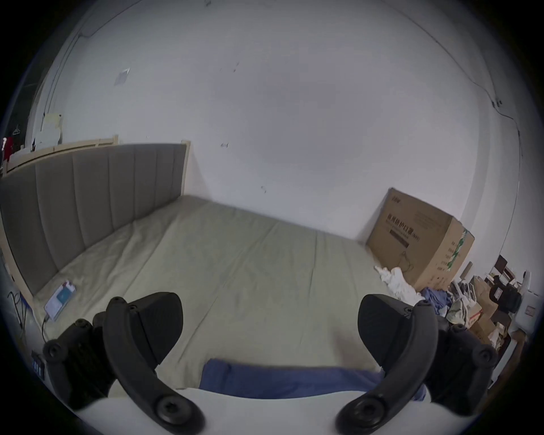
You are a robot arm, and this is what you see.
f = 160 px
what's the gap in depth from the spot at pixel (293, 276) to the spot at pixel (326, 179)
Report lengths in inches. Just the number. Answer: 17.1
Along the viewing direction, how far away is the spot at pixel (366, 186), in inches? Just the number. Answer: 41.0
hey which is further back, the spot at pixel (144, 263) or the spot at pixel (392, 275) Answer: spot at pixel (392, 275)
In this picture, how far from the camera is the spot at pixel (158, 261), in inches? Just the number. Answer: 17.9
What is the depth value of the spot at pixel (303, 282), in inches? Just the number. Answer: 23.1
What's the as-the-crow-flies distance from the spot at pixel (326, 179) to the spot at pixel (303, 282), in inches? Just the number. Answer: 28.7
